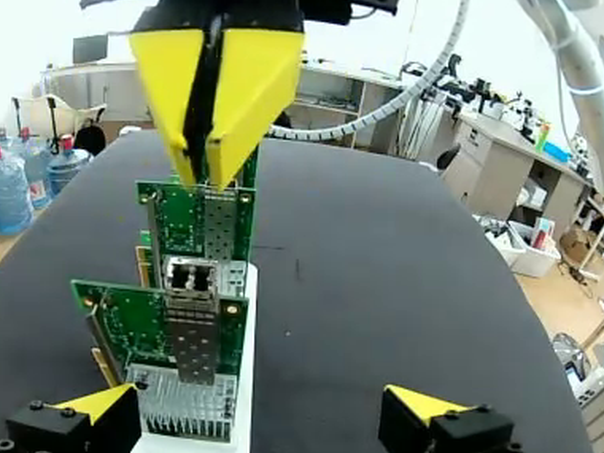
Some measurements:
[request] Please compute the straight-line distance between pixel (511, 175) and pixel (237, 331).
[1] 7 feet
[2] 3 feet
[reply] 1
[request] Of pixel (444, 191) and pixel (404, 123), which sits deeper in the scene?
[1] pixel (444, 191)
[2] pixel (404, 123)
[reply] 2
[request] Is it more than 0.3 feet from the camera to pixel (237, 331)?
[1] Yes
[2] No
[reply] 1
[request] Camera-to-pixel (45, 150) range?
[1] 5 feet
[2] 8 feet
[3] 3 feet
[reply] 1
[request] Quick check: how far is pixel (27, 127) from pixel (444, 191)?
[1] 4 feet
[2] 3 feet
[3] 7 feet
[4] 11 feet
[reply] 3
